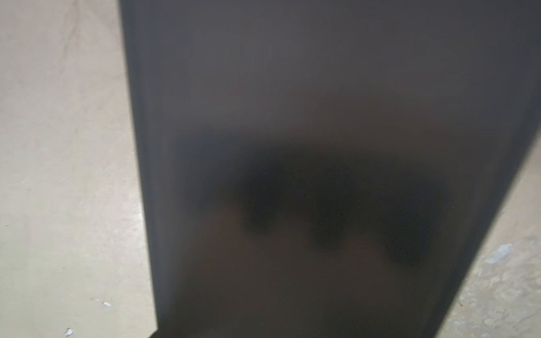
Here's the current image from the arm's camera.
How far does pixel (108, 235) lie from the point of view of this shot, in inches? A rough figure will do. roughly 7 in
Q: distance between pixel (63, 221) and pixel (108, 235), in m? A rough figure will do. roughly 0.03 m
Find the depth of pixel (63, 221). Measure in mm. roughly 183 mm
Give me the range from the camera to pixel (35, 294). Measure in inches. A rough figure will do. roughly 8 in
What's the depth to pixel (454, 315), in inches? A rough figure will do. roughly 7 in
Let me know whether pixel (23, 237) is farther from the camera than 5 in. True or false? true
